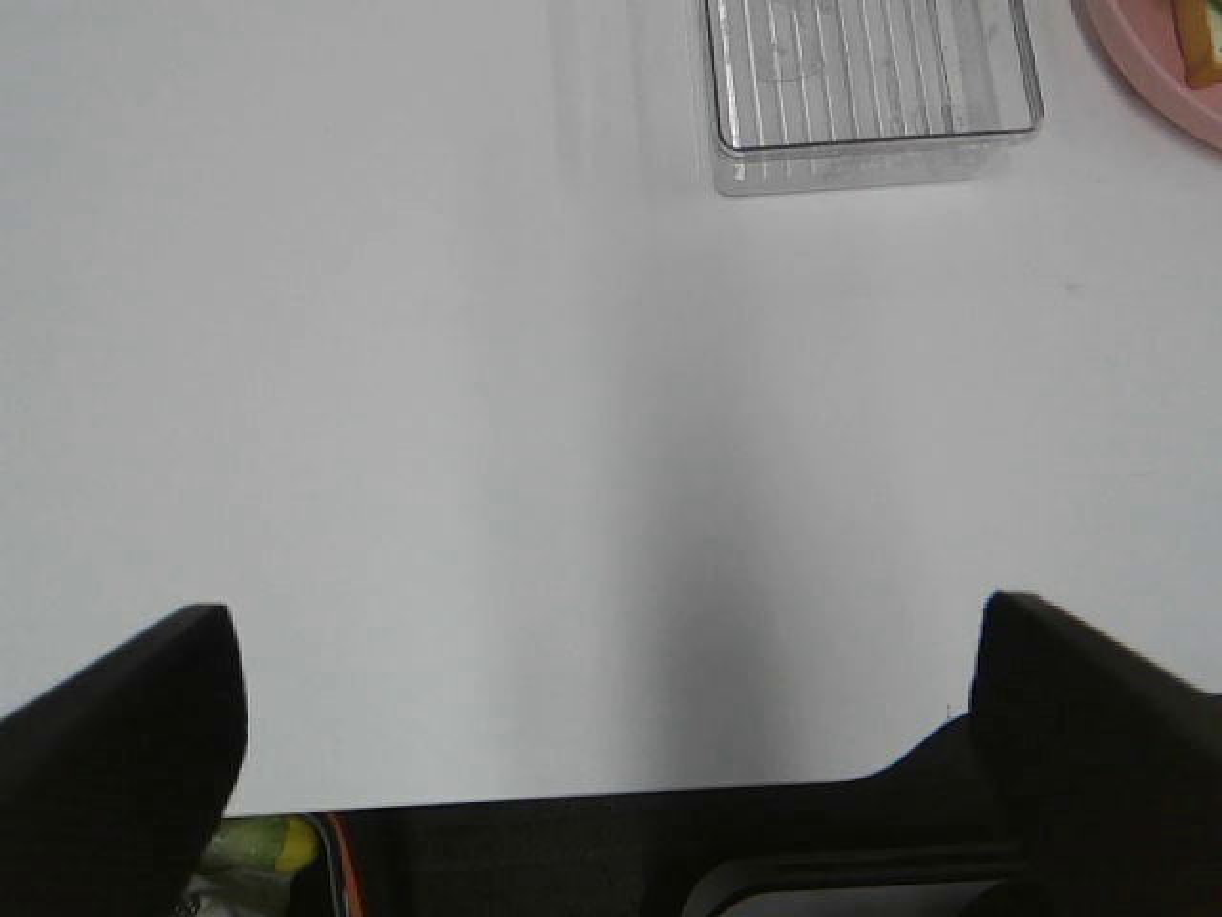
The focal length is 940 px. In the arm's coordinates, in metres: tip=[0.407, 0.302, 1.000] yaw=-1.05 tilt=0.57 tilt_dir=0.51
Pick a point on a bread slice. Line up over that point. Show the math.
Bread slice: at (1207, 37)
Where the gripper would land: (589, 631)
Error right in the image ≈ 0.272 m
Error up in the image ≈ 0.260 m
Image right, in the arm's axes = (cos(yaw), sin(yaw)) = (cos(-1.05), sin(-1.05)) = (0.498, -0.867)
Image up, in the arm's axes = (-sin(yaw), cos(yaw)) = (0.867, 0.498)
Move = error right × image right + error up × image up = 0.272 × (0.498, -0.867) + 0.260 × (0.867, 0.498) = (0.361, -0.106) m
Target = tip + move = (0.407, 0.302) + (0.361, -0.106) = (0.768, 0.196) m
Length of the move = √(0.361² + (-0.106)²) = 0.376 m
Lined up before the move (within 0.02 m)? 0.376 ≥ 0.02, so no
